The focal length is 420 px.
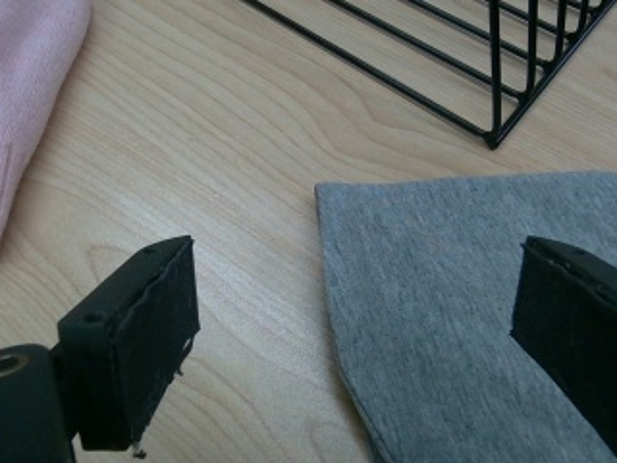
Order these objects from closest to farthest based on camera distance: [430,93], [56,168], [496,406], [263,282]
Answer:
[496,406]
[263,282]
[56,168]
[430,93]

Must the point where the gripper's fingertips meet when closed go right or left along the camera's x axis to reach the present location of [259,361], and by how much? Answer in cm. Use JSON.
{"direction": "left", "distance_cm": 2.7}

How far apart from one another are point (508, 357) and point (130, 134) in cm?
16.8

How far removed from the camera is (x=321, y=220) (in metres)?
0.143

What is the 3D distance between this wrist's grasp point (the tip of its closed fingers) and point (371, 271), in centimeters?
2.9

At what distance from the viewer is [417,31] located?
21.9 cm

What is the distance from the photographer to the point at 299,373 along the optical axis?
0.133 m

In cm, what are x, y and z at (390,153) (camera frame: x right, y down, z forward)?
(3.5, -3.3, 17.8)

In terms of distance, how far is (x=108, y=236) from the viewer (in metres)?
0.155

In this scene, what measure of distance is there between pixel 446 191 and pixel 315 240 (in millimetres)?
54

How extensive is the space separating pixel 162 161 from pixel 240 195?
0.036 meters

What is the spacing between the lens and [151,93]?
7.51 inches

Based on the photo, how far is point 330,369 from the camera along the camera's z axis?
0.134m

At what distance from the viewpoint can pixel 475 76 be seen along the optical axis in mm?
202

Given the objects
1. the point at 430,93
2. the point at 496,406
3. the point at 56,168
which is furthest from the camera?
the point at 430,93

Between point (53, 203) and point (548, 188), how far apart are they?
191 mm

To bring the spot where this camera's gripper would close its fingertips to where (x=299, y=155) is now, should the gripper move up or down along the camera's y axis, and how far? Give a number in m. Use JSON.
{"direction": "up", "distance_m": 0.038}

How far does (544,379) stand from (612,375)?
0.234 ft

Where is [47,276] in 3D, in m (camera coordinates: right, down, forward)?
(-0.090, 0.016, 0.146)

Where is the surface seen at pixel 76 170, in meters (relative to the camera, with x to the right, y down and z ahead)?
(-0.093, -0.024, 0.169)

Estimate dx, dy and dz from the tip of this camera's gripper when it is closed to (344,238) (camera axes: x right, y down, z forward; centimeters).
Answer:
(0.0, -0.4, 2.9)

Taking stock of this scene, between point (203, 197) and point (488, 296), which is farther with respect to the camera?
point (203, 197)

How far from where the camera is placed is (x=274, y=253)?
0.153 meters

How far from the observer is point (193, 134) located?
18.0cm

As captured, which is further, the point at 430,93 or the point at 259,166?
the point at 430,93

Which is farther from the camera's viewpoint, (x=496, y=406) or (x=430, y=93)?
(x=430, y=93)

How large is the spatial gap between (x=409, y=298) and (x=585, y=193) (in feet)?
0.278
